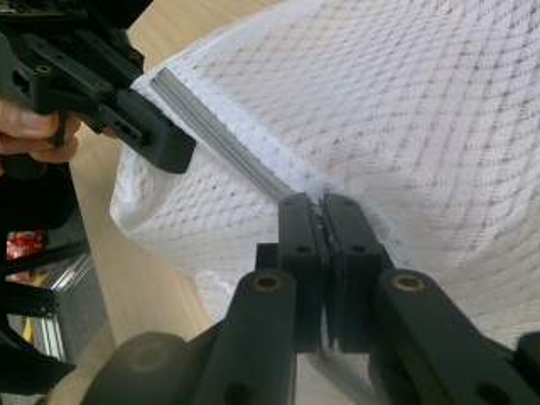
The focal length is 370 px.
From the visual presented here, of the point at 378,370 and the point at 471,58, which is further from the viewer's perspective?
the point at 471,58

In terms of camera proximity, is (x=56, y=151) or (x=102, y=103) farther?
(x=56, y=151)

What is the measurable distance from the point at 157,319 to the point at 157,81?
14.0 centimetres

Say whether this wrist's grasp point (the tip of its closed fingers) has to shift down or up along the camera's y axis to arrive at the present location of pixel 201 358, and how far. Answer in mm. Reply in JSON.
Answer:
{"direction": "down", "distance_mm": 19}

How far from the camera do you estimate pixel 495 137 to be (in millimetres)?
138

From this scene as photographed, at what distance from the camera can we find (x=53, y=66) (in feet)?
0.451

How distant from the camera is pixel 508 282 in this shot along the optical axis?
0.125m

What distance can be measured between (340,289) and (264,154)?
0.060 metres

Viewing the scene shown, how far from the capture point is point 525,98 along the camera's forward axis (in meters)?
0.138

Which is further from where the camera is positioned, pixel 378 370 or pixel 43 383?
pixel 43 383

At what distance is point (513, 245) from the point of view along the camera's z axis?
127 mm

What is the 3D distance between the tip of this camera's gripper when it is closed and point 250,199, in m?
0.032

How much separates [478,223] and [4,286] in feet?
5.426

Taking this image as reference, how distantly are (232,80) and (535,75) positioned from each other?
119mm

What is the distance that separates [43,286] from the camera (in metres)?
1.564

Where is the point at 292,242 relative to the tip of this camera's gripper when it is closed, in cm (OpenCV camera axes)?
(-0.8, 0.2, -3.2)

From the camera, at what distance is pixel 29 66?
5.19 inches

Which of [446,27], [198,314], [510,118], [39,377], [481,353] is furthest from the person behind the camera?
[39,377]

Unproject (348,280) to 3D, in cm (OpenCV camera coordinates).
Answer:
(1.6, 1.6, 7.6)

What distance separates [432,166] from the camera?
0.143 m

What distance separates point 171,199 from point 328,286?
0.097 meters

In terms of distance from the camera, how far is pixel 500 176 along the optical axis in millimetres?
134

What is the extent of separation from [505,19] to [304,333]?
16.2 cm

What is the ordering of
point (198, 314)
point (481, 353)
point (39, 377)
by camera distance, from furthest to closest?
point (39, 377) → point (198, 314) → point (481, 353)

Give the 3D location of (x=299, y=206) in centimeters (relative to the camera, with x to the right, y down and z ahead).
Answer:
(0.8, 0.1, 9.7)

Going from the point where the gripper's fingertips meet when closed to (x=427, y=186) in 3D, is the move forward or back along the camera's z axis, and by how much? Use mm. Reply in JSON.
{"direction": "forward", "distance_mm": 29}

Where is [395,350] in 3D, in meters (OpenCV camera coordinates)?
(0.021, 0.025, 0.061)
